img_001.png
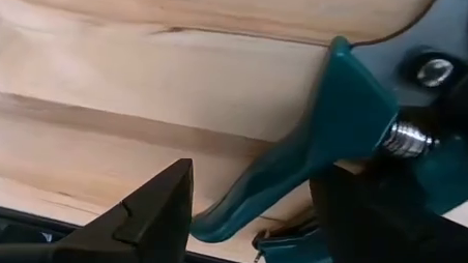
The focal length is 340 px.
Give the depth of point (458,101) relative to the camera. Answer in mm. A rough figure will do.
Looks like 79 millimetres.
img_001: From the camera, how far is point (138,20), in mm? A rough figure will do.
It's about 87 millimetres away.
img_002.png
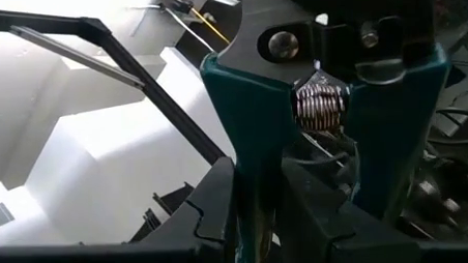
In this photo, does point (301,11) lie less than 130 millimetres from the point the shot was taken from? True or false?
True
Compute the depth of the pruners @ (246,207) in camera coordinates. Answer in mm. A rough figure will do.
Somewhere near 101 millimetres.
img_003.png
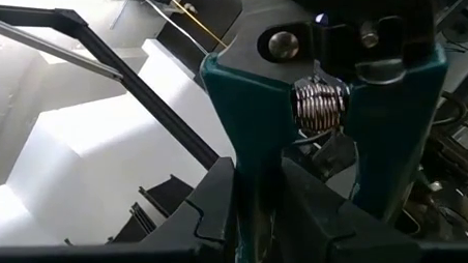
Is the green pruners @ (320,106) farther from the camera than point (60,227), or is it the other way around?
Looks like point (60,227).
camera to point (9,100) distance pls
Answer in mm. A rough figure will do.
I'd estimate 2571 millimetres.
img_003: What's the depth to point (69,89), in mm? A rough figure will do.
3099 millimetres.
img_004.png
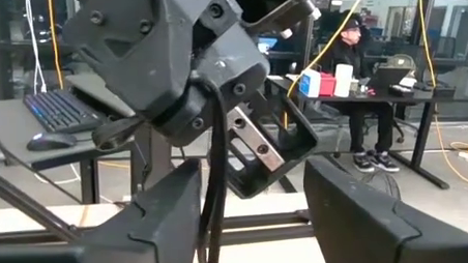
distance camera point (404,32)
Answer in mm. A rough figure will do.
Estimated at 4173 millimetres.
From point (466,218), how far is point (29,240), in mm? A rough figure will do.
approx 2974 millimetres
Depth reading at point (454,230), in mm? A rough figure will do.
The camera is 63 millimetres from point (454,230).
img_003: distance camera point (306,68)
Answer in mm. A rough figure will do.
Somewhere near 84 millimetres.
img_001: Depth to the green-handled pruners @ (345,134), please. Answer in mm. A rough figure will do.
Roughly 87 millimetres.
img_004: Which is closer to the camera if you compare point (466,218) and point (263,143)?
Point (263,143) sits closer.
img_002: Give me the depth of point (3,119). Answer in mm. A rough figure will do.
I'd say 2529 millimetres.
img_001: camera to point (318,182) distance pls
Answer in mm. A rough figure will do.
I'd estimate 100 millimetres.
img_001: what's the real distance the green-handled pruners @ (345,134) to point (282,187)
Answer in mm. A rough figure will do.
About 29 millimetres apart.
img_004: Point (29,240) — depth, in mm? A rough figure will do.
That's 663 millimetres.
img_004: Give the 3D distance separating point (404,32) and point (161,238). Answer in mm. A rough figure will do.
~4815 millimetres
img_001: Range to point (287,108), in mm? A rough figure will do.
99 millimetres.
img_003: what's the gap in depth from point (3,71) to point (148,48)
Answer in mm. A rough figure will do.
Point (148,48) is farther by 1677 millimetres.
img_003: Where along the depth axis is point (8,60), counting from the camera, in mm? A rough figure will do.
Its depth is about 2331 millimetres.
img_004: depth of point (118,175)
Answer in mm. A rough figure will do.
Roughly 2679 millimetres.
